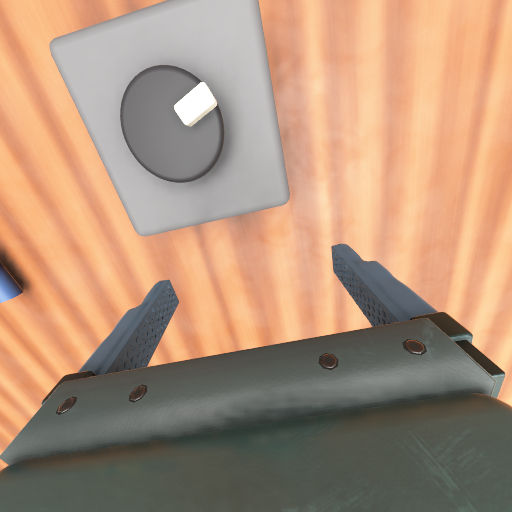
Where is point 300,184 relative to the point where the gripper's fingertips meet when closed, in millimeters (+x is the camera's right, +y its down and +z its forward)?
(48, -85, 70)

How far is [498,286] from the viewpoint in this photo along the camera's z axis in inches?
10.62

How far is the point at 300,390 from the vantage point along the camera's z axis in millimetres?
50

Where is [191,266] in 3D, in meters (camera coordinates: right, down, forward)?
(-0.076, 0.012, 0.261)

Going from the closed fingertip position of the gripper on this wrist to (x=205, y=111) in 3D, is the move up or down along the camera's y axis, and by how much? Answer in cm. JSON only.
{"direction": "up", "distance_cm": 9.9}

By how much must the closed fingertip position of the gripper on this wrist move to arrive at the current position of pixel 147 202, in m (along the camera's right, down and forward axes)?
(-0.086, -0.057, 0.028)

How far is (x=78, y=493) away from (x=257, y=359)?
1.63 inches

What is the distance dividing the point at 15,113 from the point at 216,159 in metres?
0.21

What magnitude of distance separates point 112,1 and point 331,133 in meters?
0.20

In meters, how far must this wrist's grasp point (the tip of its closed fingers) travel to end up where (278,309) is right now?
0.15

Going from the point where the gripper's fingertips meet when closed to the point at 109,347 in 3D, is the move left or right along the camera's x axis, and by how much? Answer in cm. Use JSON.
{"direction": "left", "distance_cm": 6.2}

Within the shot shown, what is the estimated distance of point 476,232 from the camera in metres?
0.24

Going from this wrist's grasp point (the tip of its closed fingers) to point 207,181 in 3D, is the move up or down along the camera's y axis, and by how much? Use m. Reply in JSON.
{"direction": "up", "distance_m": 0.072}

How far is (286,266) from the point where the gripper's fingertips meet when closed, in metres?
0.12

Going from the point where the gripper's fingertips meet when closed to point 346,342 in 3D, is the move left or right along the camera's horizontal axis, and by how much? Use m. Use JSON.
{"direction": "right", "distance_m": 0.027}

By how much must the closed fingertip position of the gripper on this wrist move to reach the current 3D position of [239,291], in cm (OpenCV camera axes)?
(-1.7, 3.1, 12.3)

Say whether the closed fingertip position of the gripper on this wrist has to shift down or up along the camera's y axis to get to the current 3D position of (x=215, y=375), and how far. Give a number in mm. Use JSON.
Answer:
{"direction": "down", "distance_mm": 18}

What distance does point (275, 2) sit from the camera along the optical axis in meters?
0.17

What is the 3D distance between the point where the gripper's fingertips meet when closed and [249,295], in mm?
130

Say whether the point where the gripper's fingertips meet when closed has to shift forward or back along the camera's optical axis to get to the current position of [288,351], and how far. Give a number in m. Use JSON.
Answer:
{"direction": "back", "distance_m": 0.092}
